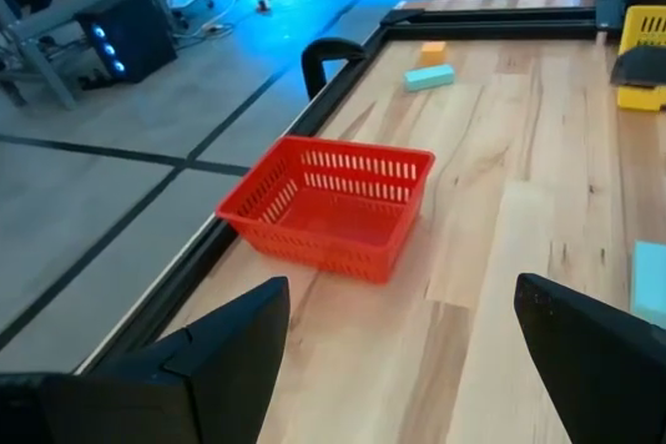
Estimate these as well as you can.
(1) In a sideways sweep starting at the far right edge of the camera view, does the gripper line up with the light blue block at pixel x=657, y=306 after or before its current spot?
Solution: before
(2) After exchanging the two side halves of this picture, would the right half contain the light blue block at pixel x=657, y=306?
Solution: no
